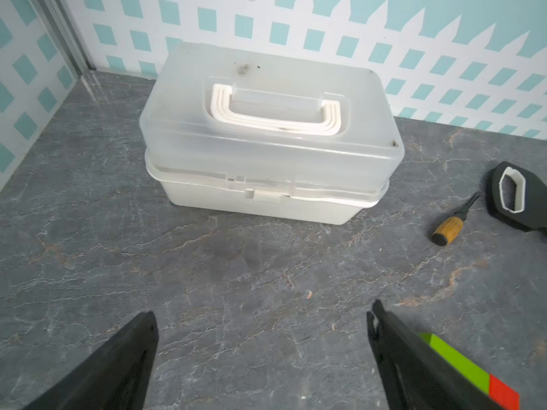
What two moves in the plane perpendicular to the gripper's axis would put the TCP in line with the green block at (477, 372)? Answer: 0.217 m right; 0.160 m down
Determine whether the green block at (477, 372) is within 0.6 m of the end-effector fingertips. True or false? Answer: True
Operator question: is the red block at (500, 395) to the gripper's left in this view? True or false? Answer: False
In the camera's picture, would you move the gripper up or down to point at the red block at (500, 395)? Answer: down
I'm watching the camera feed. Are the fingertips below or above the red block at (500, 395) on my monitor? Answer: Above
